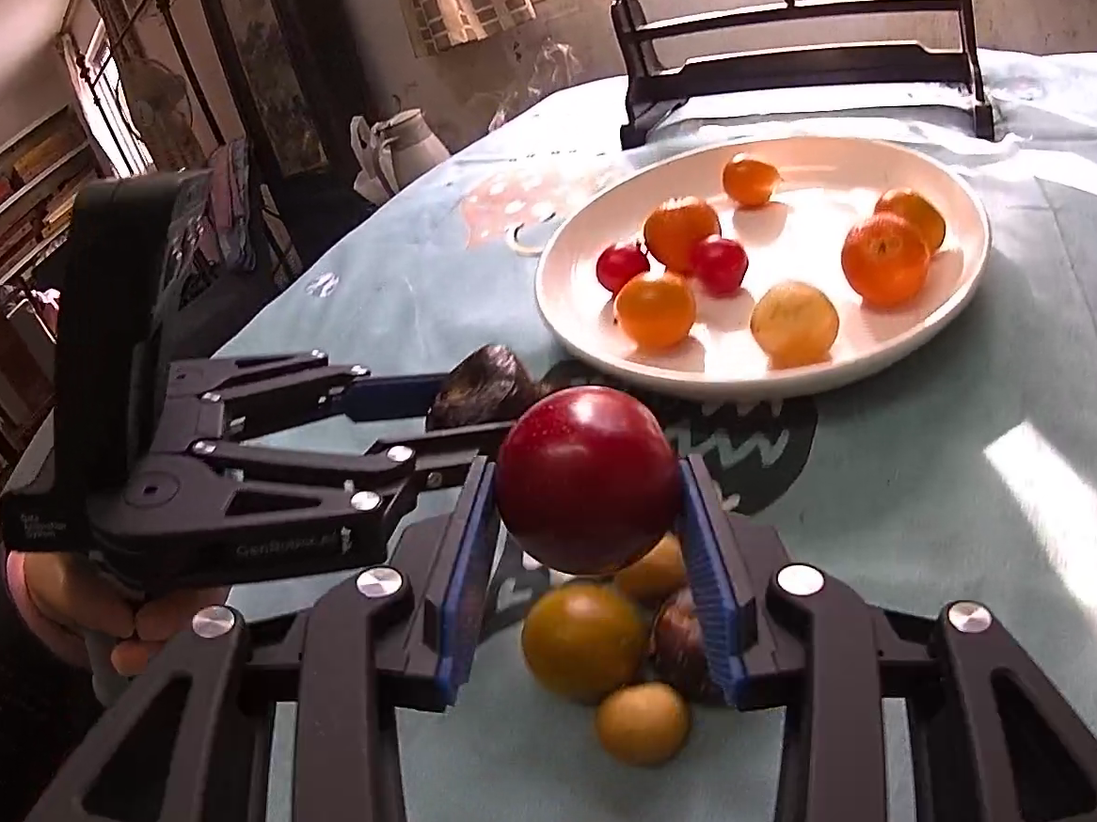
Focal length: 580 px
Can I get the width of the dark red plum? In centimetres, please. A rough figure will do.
4
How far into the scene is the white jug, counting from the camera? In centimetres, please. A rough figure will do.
110
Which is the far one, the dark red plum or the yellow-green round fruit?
yellow-green round fruit
